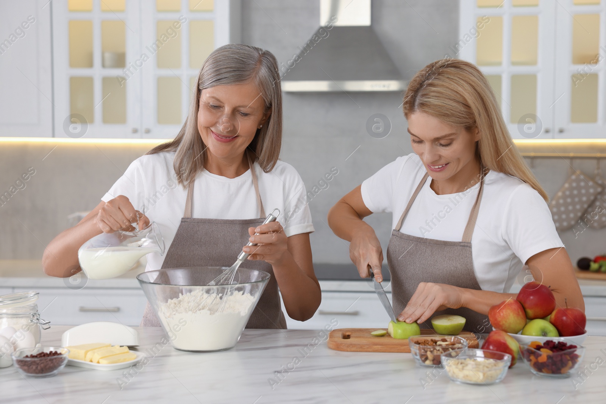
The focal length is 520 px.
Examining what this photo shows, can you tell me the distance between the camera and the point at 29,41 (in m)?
2.77

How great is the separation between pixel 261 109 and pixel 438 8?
1.99 m

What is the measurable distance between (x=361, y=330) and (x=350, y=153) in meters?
1.98

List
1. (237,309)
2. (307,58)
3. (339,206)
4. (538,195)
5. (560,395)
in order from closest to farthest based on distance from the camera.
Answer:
(560,395)
(237,309)
(538,195)
(339,206)
(307,58)

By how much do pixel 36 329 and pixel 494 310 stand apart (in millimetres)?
963

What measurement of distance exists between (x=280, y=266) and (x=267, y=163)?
37 cm

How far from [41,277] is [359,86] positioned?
1886mm

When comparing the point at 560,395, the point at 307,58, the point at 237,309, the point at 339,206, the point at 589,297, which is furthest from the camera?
the point at 307,58

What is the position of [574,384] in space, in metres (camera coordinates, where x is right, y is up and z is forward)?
(0.50, -0.34, 0.97)

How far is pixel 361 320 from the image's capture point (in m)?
2.53

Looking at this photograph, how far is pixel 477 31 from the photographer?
2645mm

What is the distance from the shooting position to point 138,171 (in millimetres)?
1502

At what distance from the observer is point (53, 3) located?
109 inches

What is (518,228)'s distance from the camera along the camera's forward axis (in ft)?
4.30

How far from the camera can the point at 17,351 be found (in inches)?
39.0

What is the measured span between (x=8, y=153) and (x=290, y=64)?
1799 millimetres

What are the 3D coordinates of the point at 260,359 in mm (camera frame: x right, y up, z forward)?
(-90, -333, 1102)

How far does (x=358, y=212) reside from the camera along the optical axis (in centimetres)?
177

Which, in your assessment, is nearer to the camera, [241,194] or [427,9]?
[241,194]

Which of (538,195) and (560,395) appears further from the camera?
(538,195)

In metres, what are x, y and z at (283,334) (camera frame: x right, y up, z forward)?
(-0.05, -0.33, 1.30)

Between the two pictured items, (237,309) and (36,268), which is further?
(36,268)

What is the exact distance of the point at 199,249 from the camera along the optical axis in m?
1.48
